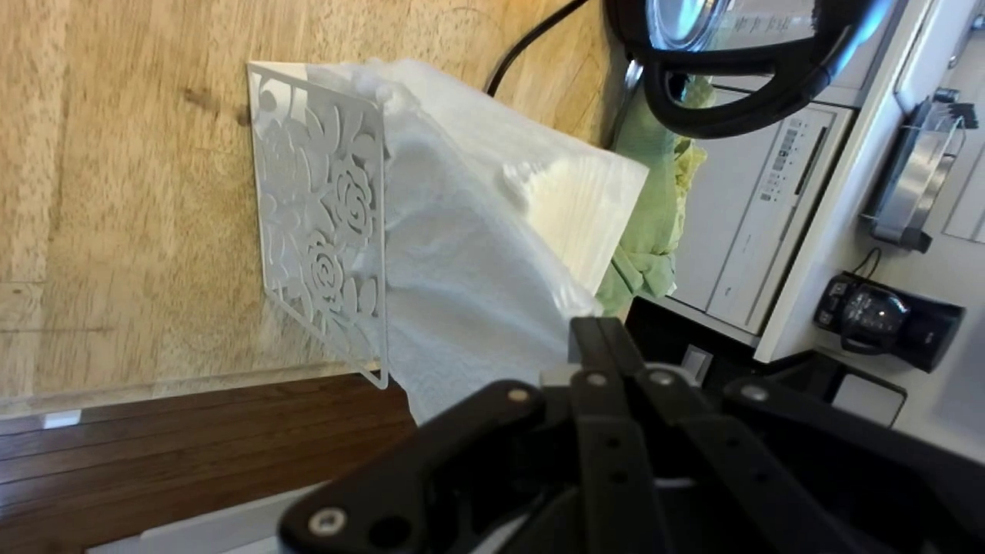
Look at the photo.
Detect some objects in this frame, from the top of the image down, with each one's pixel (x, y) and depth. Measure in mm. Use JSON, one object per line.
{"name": "black kettle", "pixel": [805, 45], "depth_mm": 451}
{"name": "white metal napkin holder", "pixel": [318, 150], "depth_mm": 288}
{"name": "white dishwasher", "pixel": [749, 207], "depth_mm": 1578}
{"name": "green cloth", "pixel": [642, 262], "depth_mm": 655}
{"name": "black coffee maker", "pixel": [869, 318], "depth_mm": 1646}

